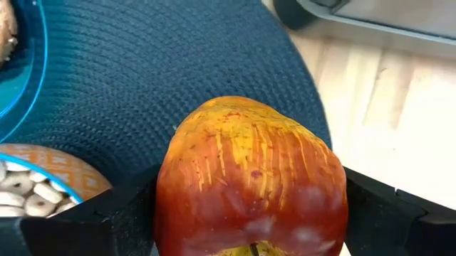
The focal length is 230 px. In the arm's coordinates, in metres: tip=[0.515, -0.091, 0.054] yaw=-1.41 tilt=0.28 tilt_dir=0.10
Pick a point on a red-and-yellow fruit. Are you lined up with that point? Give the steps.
Red-and-yellow fruit: pixel (251, 184)
Going straight down, the gripper lands at: (248, 168)
Error right in the image: about -0.004 m
Error up in the image: about 0.006 m, after correcting for the viewing angle (in raw pixels, the point is below the landing spot)
Image right, in the arm's axes = (cos(yaw), sin(yaw)) = (cos(-1.41), sin(-1.41)) = (0.160, -0.987)
Image up, in the arm's axes = (-sin(yaw), cos(yaw)) = (0.987, 0.160)
Move = error right * image right + error up * image up = -0.004 * (0.160, -0.987) + 0.006 * (0.987, 0.160) = (0.005, 0.005) m
Target = tip + move = (0.515, -0.091) + (0.005, 0.005) = (0.520, -0.086) m
Length of the move = sqrt(0.005^2 + 0.005^2) = 0.007 m
Lined up (within 0.02 m)? 0.007 < 0.02, so yes
